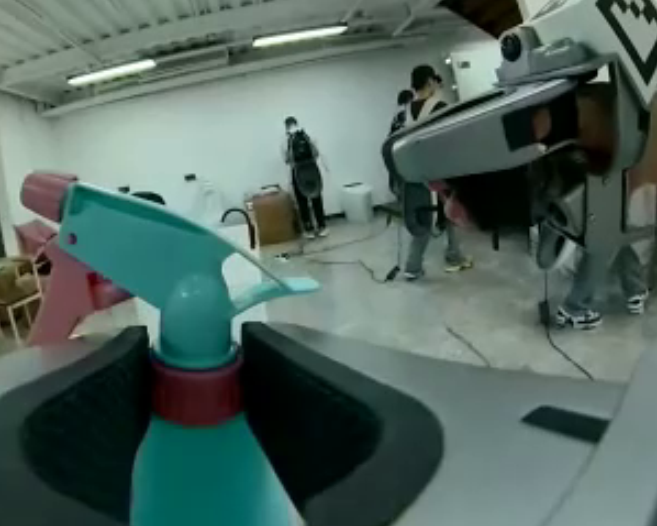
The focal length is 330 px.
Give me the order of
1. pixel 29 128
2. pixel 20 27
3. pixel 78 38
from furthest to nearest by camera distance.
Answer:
pixel 29 128, pixel 78 38, pixel 20 27

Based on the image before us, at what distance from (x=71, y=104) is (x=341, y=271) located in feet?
13.310

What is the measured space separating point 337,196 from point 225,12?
3.055 meters

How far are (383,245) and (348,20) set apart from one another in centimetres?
266.2

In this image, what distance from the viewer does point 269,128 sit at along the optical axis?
4413 mm

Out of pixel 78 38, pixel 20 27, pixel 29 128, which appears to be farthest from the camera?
pixel 29 128

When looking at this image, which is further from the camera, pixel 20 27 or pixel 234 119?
pixel 234 119

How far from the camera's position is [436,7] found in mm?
3774

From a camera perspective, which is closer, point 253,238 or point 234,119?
point 253,238

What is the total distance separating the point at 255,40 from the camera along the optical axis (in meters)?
3.103

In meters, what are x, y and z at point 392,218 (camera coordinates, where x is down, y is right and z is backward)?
(-0.569, 0.866, -4.744)

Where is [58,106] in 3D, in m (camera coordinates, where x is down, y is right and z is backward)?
(-2.061, -3.621, -3.153)

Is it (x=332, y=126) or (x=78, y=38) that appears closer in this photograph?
(x=78, y=38)

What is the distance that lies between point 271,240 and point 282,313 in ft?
6.218

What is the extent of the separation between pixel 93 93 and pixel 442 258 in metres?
4.715

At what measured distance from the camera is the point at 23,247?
2.785 meters

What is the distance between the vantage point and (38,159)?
10.382ft

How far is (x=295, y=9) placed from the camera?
2.932 meters

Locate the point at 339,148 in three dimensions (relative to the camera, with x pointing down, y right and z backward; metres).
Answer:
(-1.636, 0.223, -4.850)

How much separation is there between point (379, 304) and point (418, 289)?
0.370 metres

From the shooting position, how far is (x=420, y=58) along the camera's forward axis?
483.2 cm

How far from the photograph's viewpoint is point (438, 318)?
7.761 ft

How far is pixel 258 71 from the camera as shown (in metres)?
4.092
